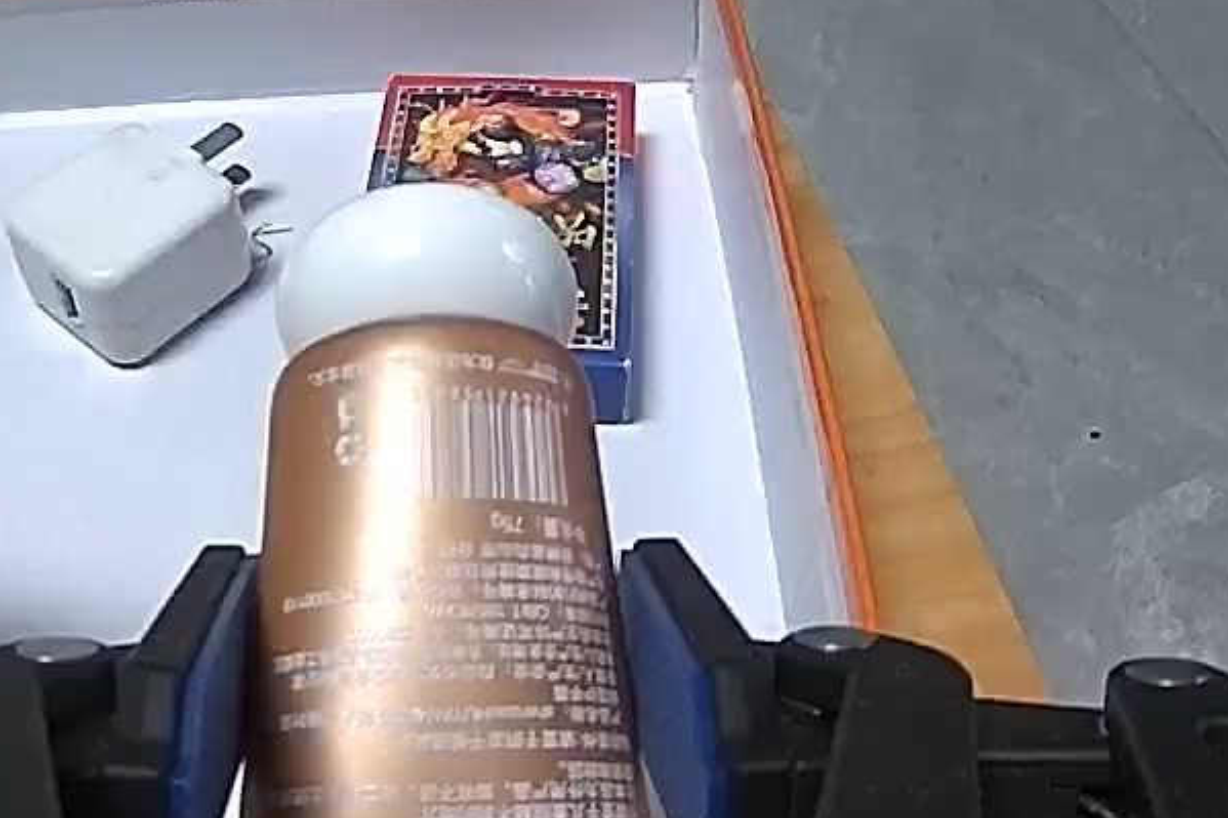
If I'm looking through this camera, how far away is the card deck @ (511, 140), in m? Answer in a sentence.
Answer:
The card deck @ (511, 140) appears at a camera distance of 0.341 m.
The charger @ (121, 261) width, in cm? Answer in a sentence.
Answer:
The estimated width of the charger @ (121, 261) is 5.0 cm.
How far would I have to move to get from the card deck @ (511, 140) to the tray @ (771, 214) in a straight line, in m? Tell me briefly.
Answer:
Straight-line distance, the card deck @ (511, 140) to the tray @ (771, 214): 0.075 m.
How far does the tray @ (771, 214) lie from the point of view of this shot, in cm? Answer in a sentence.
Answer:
The tray @ (771, 214) lies at roughly 28.4 cm from the camera.
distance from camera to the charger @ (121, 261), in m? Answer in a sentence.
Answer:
The charger @ (121, 261) lies at roughly 0.309 m from the camera.
